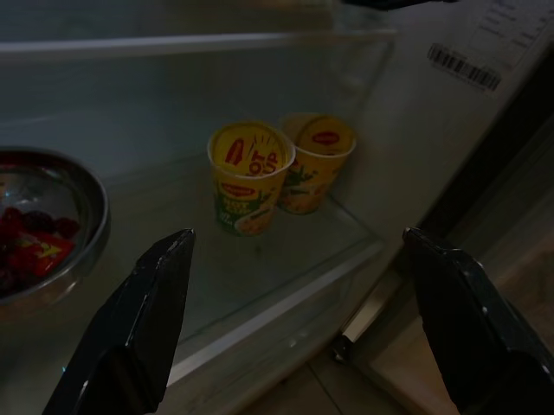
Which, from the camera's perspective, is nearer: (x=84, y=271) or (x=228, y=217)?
(x=84, y=271)

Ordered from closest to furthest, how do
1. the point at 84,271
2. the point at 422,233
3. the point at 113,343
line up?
the point at 113,343, the point at 422,233, the point at 84,271

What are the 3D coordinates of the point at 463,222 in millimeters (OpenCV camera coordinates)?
(188, 19, 364)

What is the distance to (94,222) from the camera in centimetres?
30.2

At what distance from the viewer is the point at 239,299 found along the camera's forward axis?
0.36 metres

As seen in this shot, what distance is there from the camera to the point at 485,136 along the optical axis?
1.041 feet

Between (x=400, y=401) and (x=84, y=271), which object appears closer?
(x=84, y=271)

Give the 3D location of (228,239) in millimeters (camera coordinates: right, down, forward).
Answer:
(-60, 40, 406)

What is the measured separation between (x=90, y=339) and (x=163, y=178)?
41.4cm

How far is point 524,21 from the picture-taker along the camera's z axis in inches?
10.58

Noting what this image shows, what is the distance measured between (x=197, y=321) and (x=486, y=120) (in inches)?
12.60

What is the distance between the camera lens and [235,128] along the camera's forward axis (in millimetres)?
371

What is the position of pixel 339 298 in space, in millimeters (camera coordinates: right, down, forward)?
(90, 144, 542)

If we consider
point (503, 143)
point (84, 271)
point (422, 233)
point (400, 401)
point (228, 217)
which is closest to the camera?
point (422, 233)

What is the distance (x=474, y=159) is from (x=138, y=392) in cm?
34.5

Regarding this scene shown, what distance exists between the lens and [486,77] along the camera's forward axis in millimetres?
300

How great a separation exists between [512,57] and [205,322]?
348mm

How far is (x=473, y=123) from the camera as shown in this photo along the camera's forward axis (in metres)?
0.32

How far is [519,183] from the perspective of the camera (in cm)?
31.3

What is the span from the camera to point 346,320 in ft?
2.00

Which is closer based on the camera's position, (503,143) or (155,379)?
(155,379)

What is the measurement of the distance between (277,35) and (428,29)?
0.515ft

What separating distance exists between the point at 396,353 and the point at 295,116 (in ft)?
1.28
